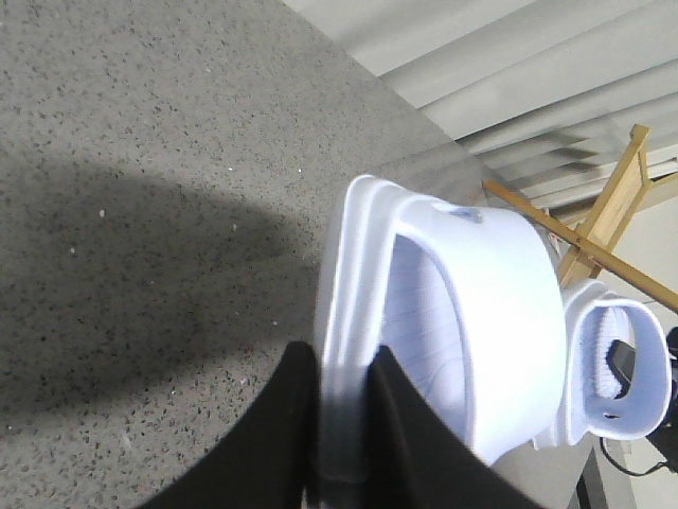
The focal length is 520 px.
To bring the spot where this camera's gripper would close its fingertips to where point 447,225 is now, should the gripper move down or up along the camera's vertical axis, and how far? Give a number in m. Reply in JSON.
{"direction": "up", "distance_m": 0.035}

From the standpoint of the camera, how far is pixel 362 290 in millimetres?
113

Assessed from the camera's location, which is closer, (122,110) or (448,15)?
(122,110)

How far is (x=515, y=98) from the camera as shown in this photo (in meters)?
0.766

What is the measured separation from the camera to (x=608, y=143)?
1067mm

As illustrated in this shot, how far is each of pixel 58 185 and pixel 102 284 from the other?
4.8cm

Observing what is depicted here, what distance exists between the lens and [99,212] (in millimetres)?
249

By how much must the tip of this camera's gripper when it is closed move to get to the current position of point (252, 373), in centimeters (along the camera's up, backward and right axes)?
(-5.1, -19.6, -5.1)

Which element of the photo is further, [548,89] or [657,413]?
[548,89]

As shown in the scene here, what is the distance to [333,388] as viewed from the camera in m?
0.102

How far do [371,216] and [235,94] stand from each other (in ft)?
0.885

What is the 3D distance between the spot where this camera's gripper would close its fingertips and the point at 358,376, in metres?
0.014

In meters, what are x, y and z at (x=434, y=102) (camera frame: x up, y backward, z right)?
(0.184, -0.734, 0.134)

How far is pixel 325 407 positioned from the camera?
100 mm

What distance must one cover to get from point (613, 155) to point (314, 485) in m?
1.226

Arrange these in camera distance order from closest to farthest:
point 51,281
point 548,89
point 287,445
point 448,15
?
1. point 287,445
2. point 51,281
3. point 448,15
4. point 548,89

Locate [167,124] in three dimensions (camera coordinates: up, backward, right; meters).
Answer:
(0.063, -0.303, -0.099)

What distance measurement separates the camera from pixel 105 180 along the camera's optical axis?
0.843ft

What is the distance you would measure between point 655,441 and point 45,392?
46.6 centimetres

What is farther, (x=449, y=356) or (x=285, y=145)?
(x=285, y=145)

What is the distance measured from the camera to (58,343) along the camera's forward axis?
0.715 ft

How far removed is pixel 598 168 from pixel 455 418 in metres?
1.201

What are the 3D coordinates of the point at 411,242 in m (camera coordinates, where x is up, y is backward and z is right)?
(-0.003, -0.162, 0.022)

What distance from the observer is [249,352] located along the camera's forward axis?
31.4 centimetres

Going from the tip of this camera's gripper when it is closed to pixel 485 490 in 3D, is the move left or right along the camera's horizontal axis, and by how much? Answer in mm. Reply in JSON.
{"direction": "right", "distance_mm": 19}

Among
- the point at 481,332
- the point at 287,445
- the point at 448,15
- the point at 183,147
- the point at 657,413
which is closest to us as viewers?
the point at 287,445

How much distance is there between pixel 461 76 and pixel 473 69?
0.021 metres
